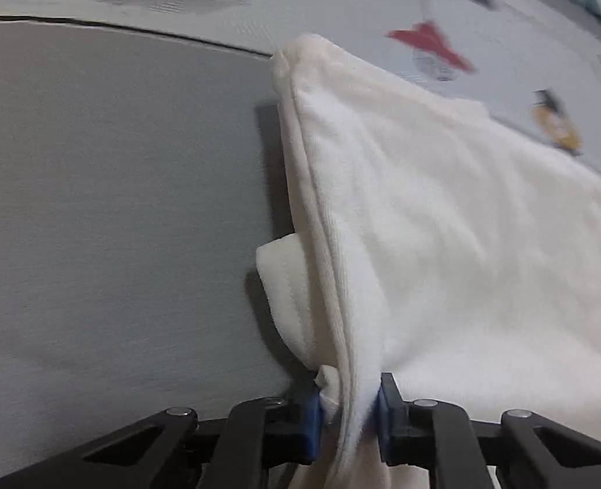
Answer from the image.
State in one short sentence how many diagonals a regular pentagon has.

A regular pentagon has five diagonals.

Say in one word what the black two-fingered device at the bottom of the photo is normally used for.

Gripping

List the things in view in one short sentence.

A white cloth, a dark two-fingered gripper, a grey surface and a pale patterned surface are in view.

Let me check the distance from the white cloth seen at (x=508, y=262) to the point seen at (x=73, y=215).

21.2 cm

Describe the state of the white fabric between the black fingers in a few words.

Pinched and bunched up

